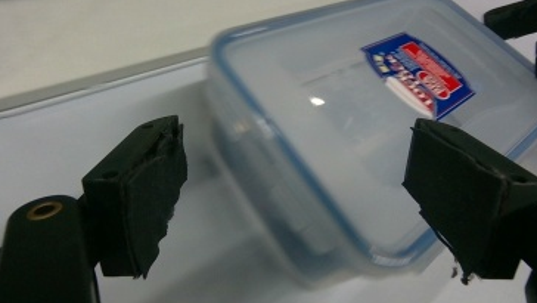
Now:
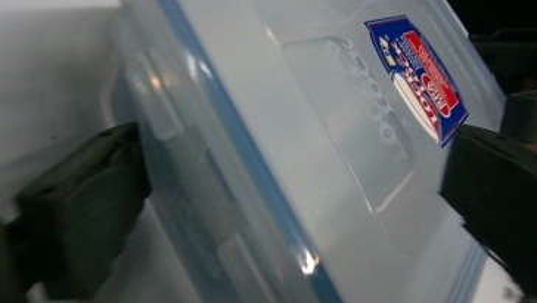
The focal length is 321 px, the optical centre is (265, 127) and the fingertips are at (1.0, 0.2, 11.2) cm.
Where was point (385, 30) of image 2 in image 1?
[382, 48]
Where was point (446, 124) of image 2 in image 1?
[442, 104]
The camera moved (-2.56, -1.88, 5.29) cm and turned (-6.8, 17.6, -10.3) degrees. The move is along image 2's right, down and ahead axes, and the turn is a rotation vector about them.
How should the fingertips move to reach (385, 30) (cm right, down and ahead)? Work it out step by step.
In image 1: (382, 48)
Lens distortion: small
Corrected for the turn = (382, 48) rotated by (6.8, -17.6, 10.3) degrees = (296, 26)
Parallax in x = 296 - 385 = -89 px
Pixels from centre = 296 - 265 = 31 px
Depth = (focal length * move right - pixels from centre * move ahead) / parallax = (321 * (-2.56) - 31 * 5.29) / (-89) = (-821.76 - 163.99) / (-89) = -985.75 / (-89) = 11.1 cm
Right of the camera = (x - centre x) * depth / focal length = (385 - 265) * 11.1 / 321 = 4.1 cm
Down from the camera = (y - centre y) * depth / focal length = (30 - 127) * 11.1 / 321 = -3.4 cm
Offset = (right, down, depth) - fingertips = (4.1, -3.4, 11.1) - (1.0, 0.2, 11.2) = (3.1, -3.6, -0.1) cm
Would closing now pinch that exact spot? no
